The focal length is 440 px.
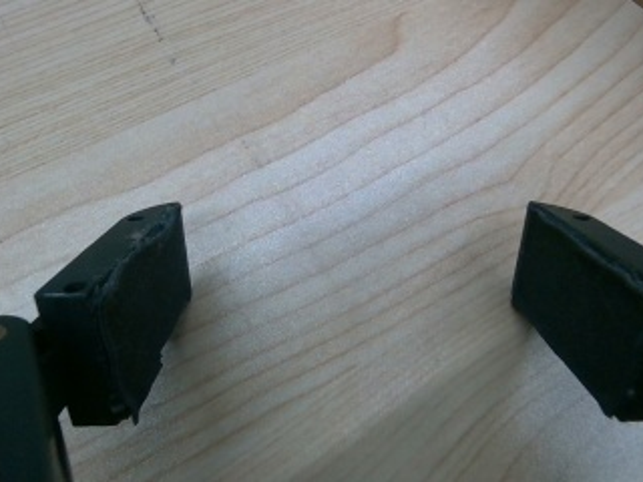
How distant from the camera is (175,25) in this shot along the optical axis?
0.455ft

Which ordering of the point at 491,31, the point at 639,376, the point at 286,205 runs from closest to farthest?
the point at 639,376, the point at 286,205, the point at 491,31

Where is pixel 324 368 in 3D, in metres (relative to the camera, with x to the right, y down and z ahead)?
(0.001, 0.028, 0.095)

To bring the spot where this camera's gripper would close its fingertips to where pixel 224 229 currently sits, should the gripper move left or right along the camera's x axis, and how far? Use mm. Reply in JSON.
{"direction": "left", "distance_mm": 35}

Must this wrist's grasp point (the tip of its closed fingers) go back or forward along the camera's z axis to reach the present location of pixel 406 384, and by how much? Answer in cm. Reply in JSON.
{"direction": "back", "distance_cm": 1.8}

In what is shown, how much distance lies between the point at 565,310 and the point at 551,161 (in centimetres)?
5.7

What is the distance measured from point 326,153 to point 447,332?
0.056m

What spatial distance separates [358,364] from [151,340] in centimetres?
4.3

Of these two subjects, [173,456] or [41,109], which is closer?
[173,456]

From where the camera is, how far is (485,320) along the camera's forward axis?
100 mm

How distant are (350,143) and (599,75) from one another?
81 mm

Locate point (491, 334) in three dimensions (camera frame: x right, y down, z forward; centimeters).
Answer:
(3.8, 2.1, 9.8)

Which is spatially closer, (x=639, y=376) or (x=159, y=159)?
(x=639, y=376)

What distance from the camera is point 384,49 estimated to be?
135 millimetres

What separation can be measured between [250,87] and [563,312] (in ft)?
0.329

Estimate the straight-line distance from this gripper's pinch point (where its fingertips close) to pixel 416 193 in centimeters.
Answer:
2.0

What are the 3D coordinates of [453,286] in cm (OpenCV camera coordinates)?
(3.1, 1.1, 10.3)

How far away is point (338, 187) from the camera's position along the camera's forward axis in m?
0.114

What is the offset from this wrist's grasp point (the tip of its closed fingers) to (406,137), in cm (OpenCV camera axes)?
(1.3, -3.1, 1.0)

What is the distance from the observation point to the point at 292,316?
0.100 meters

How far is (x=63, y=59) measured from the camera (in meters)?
0.132

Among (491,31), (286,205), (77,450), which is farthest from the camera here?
(491,31)

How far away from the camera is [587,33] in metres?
0.139

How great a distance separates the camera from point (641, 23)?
0.141m

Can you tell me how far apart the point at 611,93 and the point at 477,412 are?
0.340ft

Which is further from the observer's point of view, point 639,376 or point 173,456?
point 173,456

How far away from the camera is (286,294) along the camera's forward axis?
102 millimetres
